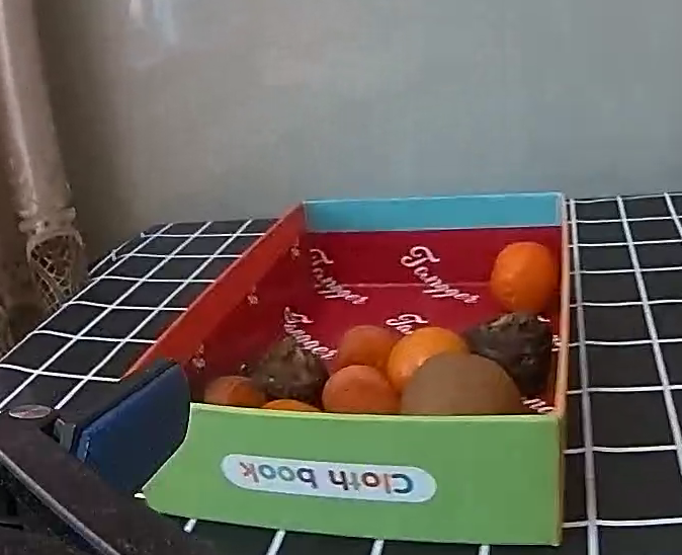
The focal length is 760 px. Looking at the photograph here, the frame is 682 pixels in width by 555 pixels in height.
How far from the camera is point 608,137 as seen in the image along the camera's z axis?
23.42 inches

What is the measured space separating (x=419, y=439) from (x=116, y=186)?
1.856ft

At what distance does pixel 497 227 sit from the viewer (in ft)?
1.459

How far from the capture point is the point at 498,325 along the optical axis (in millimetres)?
345

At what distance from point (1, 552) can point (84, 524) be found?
0.010 meters

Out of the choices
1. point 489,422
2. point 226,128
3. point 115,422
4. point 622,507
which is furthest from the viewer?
point 226,128

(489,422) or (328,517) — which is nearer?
(489,422)

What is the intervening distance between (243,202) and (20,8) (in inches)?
10.88

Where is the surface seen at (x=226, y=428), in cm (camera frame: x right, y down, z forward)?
(-4.0, 5.3, 25.9)

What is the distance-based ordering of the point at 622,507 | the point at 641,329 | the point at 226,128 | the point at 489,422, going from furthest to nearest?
1. the point at 226,128
2. the point at 641,329
3. the point at 622,507
4. the point at 489,422

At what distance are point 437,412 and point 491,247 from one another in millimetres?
203

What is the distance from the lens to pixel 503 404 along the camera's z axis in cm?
27.3

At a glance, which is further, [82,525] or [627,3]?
[627,3]

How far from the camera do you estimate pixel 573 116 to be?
0.596 m

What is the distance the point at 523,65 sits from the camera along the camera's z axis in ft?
1.937

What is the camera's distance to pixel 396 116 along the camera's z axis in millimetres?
633

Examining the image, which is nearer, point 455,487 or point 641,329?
point 455,487

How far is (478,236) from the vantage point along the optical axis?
1.480 ft

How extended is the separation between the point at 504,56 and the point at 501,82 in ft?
0.073

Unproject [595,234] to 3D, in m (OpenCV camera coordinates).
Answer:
(0.180, -0.029, 0.516)

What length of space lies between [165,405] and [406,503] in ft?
0.480

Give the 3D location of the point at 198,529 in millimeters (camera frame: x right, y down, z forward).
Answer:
(-58, 100, 285)

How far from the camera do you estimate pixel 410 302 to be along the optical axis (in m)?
0.452
